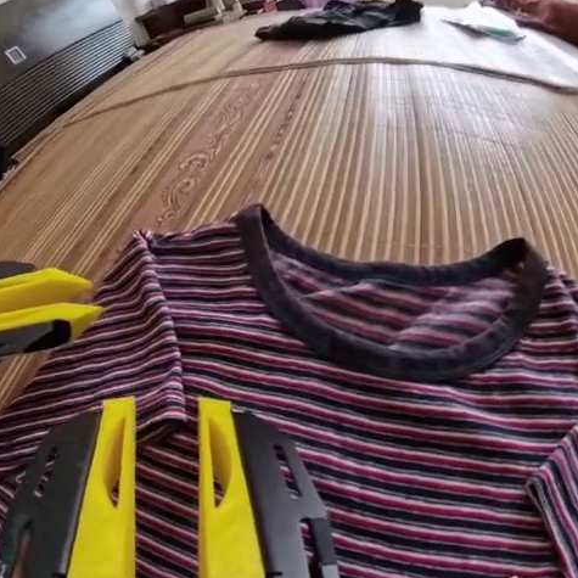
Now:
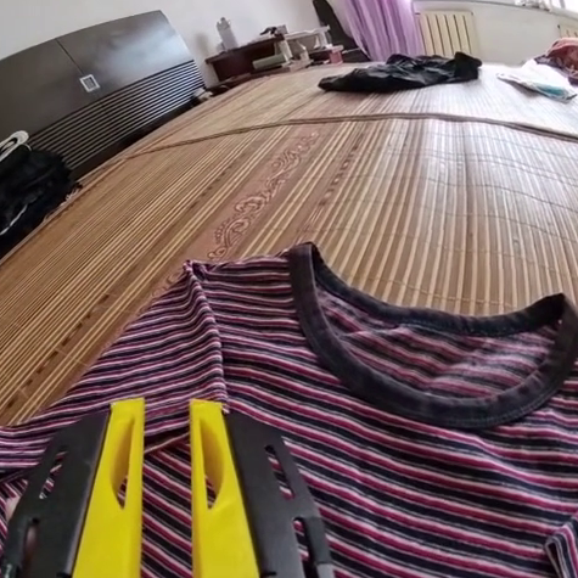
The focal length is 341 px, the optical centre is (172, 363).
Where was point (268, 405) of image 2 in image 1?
[234, 380]
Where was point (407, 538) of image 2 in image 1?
[390, 493]
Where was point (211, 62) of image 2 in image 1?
[140, 20]
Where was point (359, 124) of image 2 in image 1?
[300, 72]
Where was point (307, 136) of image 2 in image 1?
[247, 88]
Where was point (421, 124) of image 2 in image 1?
[365, 69]
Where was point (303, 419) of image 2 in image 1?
[272, 389]
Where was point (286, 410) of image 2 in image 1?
[254, 382]
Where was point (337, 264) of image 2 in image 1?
[291, 219]
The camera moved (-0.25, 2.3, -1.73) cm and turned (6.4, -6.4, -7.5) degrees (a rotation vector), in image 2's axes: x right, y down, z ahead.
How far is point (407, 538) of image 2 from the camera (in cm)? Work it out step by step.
Same point in image 1: (390, 493)
Lens distortion: too large to triangulate
Depth by eye ≈ 29.4 cm
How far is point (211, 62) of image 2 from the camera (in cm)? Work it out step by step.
Same point in image 1: (140, 20)
Lens distortion: too large to triangulate
Depth by eye ≈ 343.3 cm
